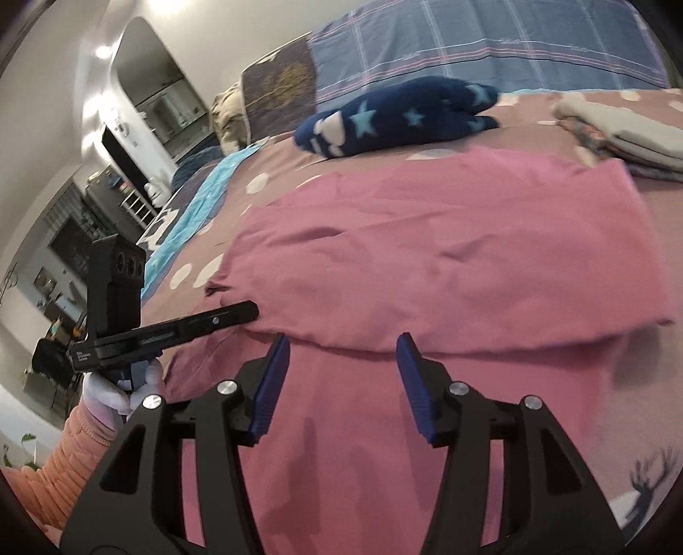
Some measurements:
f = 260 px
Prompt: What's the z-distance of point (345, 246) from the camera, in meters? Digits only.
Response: 0.241

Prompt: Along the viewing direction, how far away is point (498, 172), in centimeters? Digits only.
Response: 20.5

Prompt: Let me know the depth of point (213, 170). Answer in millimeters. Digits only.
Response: 789

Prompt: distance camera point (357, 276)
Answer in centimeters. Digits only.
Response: 21.0

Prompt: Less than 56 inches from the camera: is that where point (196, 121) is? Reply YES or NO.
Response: NO

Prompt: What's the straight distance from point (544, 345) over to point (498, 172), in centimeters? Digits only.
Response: 17.3

